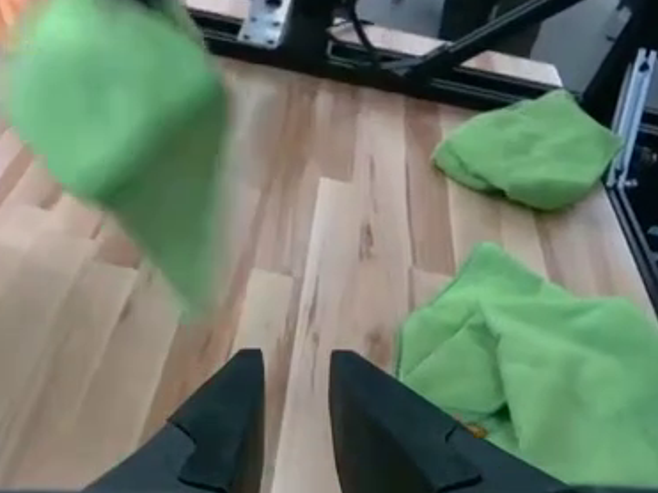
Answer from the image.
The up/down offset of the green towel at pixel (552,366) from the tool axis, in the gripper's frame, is 12.6cm down.
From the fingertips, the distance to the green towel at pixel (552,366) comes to 32.9cm.
